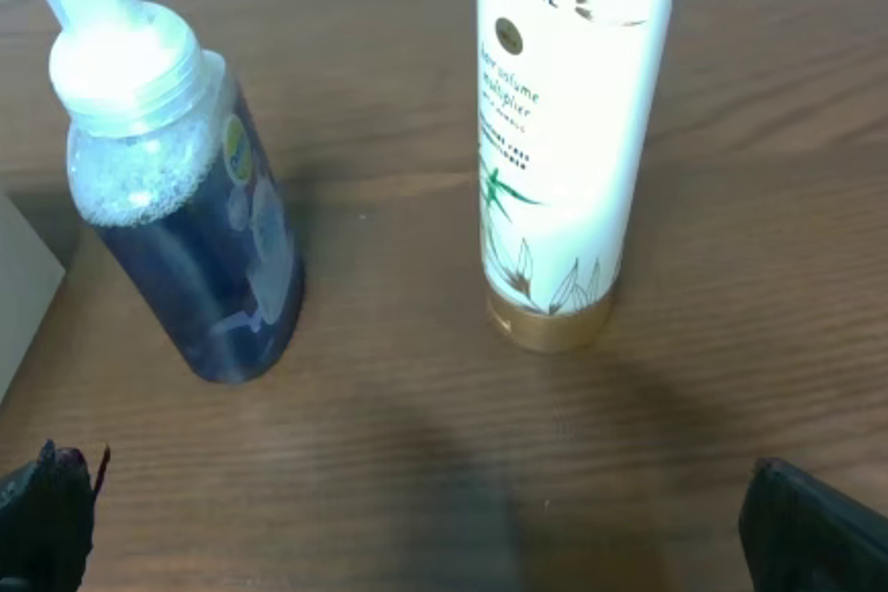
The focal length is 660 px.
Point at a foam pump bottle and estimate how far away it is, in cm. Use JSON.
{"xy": [168, 174], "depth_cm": 18.9}
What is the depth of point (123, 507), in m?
0.229
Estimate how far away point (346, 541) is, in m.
0.213
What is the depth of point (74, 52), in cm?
17.5
